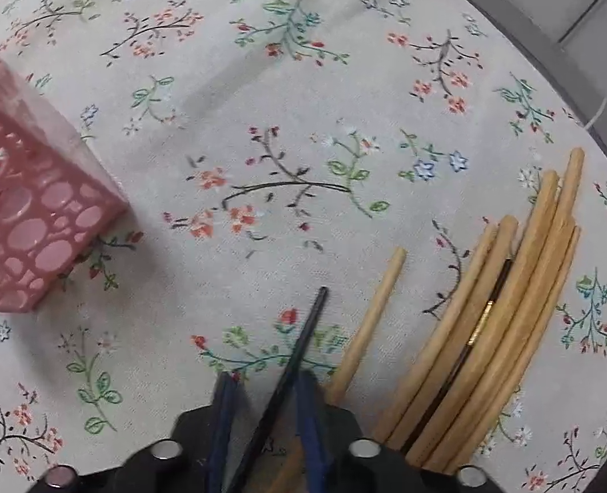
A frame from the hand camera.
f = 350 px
The spot at pixel x=345, y=0 further away than the spot at pixel x=219, y=354? True or false?
True.

the depth at the spot at pixel x=299, y=145?
About 14 centimeters.

Camera distance of the spot at pixel x=156, y=316?
About 12 centimeters.

Estimate the camera's range to the spot at pixel x=443, y=369.
About 12 centimeters.

Judging from the image, how far is the spot at pixel x=299, y=145 from the spot at pixel x=443, y=369?
About 10 centimeters.

I want to know how far the spot at pixel x=167, y=417 is from the spot at pixel x=219, y=354.
About 3 centimeters.

Estimate, in the real 3D scene, the distance from the spot at pixel x=156, y=316 to the spot at pixel x=345, y=0.
About 18 centimeters.

